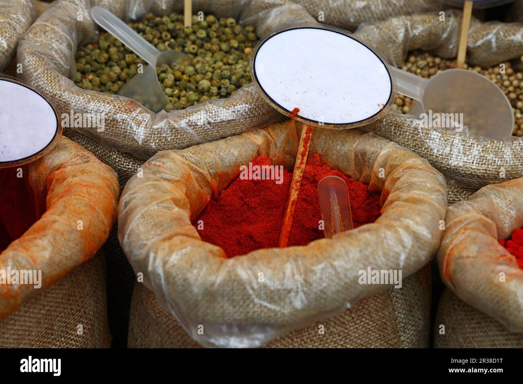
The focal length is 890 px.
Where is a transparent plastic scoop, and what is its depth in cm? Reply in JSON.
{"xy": [458, 102], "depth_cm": 79.1}
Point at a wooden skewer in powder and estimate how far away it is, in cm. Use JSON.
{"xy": [295, 185], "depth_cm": 64.5}
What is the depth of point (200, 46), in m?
0.83
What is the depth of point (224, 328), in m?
0.56
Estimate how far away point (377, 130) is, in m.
0.70
